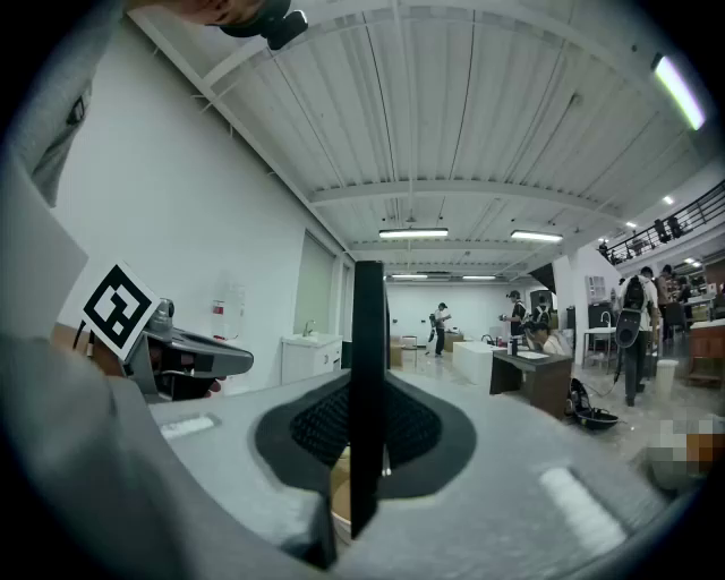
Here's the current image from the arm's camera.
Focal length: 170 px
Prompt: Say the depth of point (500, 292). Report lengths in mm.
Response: 5035

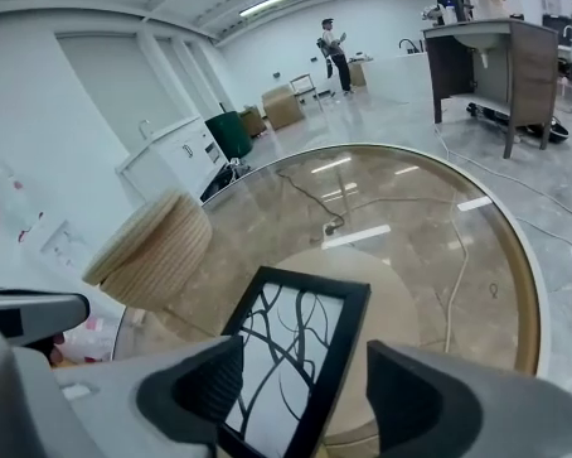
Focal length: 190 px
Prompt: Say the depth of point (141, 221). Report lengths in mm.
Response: 194

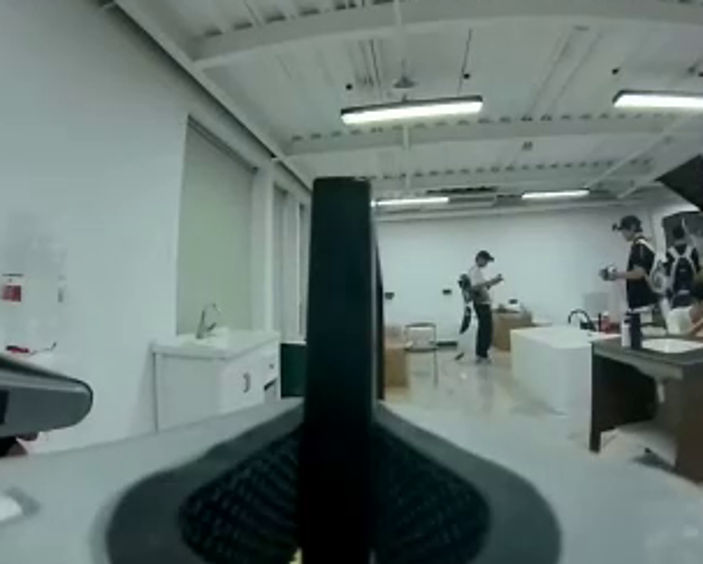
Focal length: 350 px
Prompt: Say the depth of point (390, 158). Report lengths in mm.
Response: 4519

